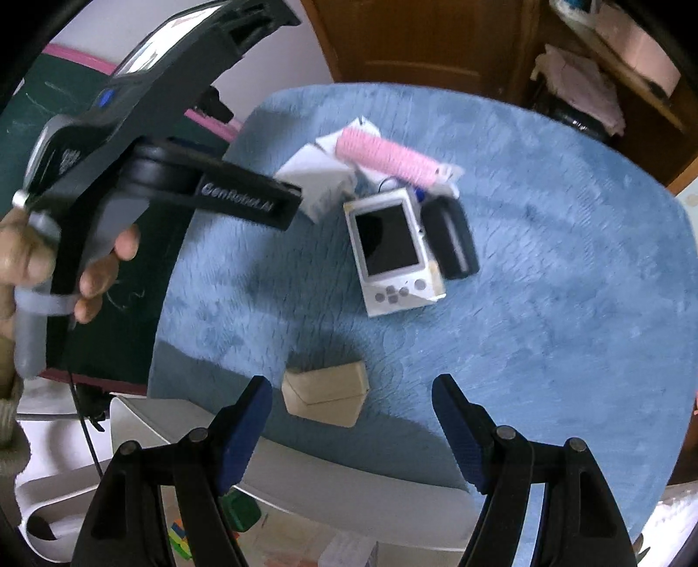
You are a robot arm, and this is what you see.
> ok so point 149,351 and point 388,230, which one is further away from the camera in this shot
Probably point 149,351.
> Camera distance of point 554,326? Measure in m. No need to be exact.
0.17 metres.
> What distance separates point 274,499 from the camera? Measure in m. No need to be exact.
The depth is 0.11 metres.
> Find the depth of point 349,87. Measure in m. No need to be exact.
It's about 0.25 metres away.
